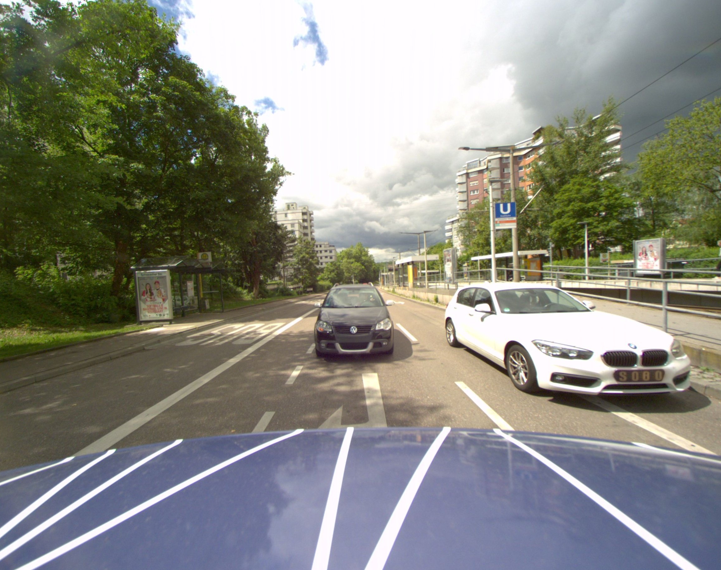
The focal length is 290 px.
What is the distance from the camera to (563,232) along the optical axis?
45.6 meters

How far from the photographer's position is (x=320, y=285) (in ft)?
175

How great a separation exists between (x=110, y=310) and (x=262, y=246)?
18541mm

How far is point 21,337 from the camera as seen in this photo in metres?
9.61

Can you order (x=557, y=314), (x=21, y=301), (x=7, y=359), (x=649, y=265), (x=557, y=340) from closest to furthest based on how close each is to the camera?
(x=557, y=340) < (x=557, y=314) < (x=7, y=359) < (x=21, y=301) < (x=649, y=265)

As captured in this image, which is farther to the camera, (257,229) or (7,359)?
(257,229)

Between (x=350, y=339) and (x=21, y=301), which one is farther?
(x=21, y=301)

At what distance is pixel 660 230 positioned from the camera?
39.2 metres

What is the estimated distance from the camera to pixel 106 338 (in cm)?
899

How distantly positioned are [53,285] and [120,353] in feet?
31.5

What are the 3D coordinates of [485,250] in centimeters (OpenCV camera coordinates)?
(2336, -638, 5462)

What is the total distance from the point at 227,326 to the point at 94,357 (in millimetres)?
5446

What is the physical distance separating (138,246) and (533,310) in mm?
19939

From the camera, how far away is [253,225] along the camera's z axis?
1136 inches

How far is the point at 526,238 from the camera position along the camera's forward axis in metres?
48.0

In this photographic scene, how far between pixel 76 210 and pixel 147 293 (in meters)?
5.87

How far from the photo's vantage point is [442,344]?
7.35 m

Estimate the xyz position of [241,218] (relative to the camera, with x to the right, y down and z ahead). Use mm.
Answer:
(-7256, -4035, 17125)

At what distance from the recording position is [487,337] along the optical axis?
464cm

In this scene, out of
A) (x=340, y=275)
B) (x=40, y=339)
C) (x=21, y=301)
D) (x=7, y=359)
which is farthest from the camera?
(x=340, y=275)

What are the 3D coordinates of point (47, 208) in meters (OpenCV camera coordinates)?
(-7.63, -1.86, 6.69)

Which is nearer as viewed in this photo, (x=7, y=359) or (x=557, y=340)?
(x=557, y=340)

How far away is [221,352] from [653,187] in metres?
37.0
